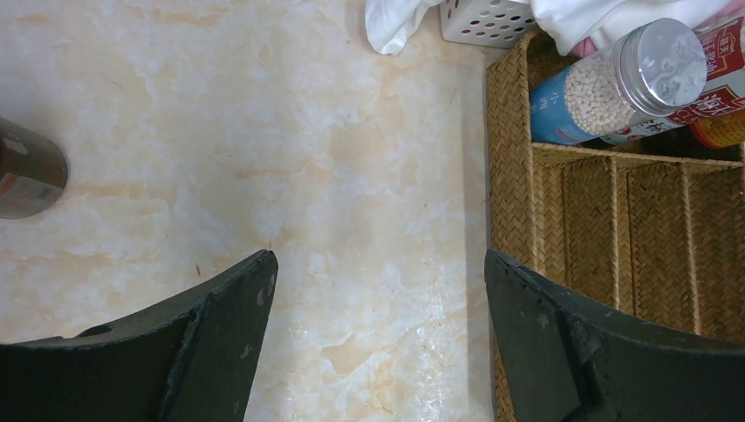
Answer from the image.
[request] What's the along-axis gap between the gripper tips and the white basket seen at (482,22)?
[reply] 10 inches.
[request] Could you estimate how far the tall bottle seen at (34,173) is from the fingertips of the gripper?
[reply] 9 inches from the fingertips.
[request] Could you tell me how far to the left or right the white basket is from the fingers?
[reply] Close to 4 inches to the right.
